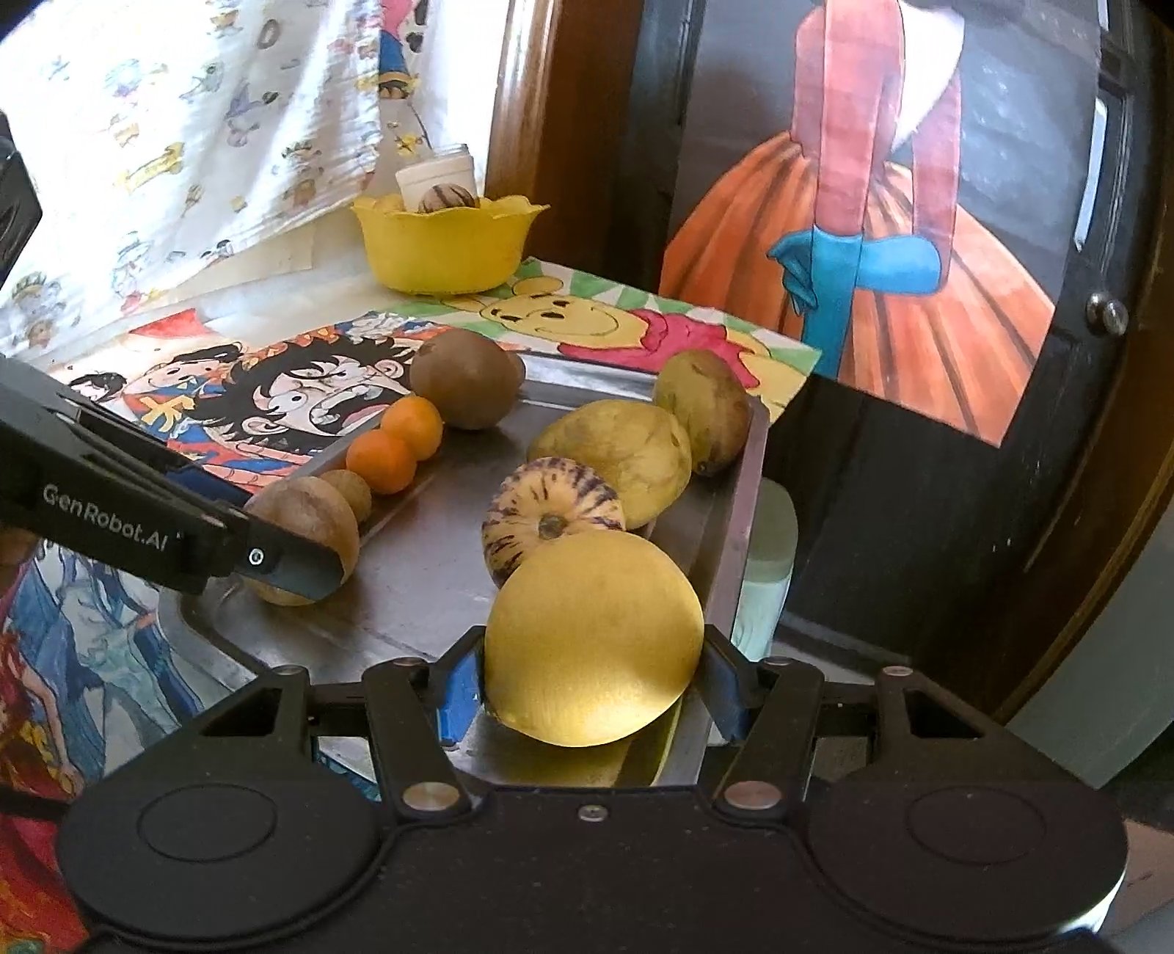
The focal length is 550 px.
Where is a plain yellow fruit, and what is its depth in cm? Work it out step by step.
Position in the image: (596, 627)
Edges: (485, 638), (702, 638)
Apparent size = 702 − 485 = 217 px
Real size ≈ 5.0 cm
Distance from the camera = focal length × real size / apparent size = 550 × 5.0 / 217 = 12.7 cm
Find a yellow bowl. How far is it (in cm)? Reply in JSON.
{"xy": [462, 249], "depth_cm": 47.5}
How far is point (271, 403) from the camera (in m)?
0.313
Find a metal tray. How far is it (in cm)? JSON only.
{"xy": [422, 584], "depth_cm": 20.4}
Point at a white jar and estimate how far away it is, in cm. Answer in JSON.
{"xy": [450, 166], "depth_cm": 45.3}
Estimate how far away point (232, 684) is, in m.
0.138
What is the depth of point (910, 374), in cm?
69.3
